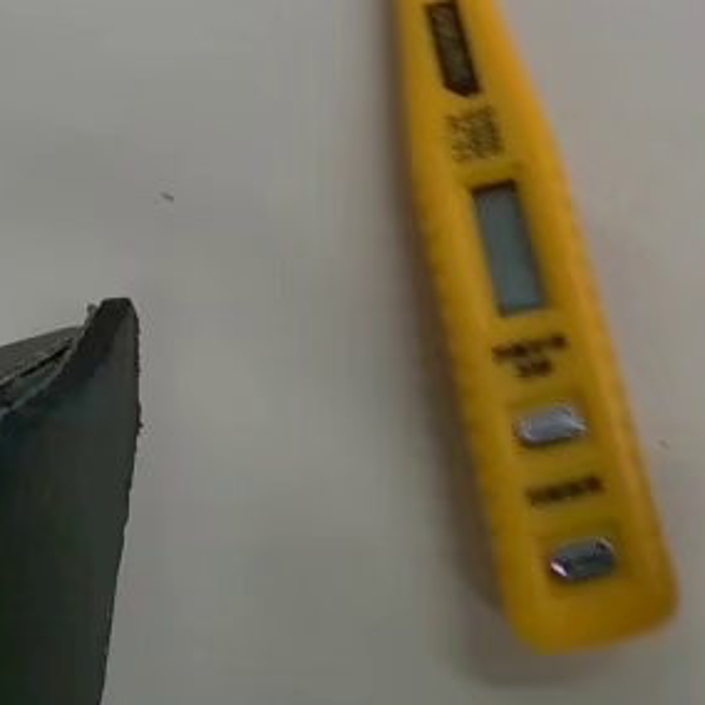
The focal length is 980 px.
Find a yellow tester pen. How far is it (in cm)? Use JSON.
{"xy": [564, 487], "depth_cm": 10.8}
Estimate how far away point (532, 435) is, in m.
0.11
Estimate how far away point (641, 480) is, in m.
0.11
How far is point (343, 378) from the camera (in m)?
0.12
